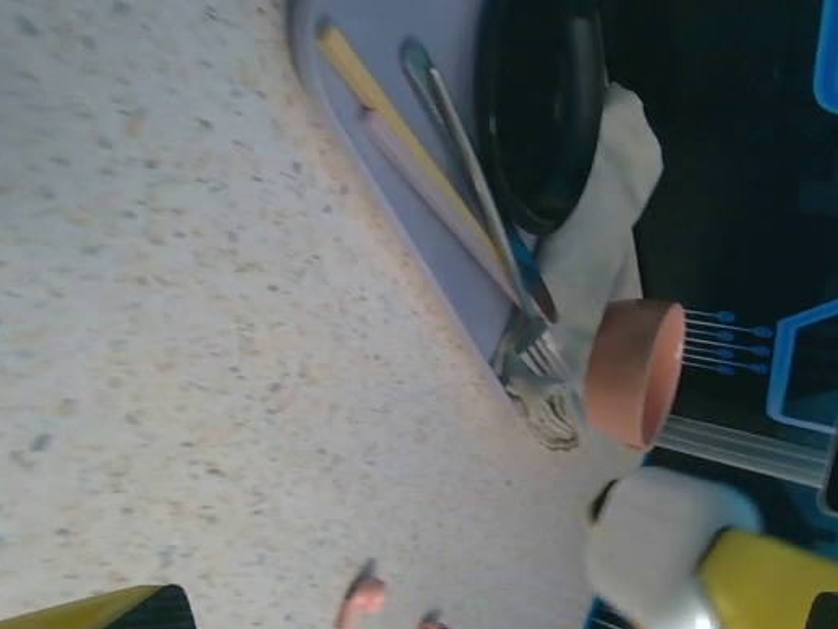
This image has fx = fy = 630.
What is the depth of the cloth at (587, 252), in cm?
42.9
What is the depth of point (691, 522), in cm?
16.8
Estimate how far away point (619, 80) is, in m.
0.48
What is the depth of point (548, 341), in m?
0.41
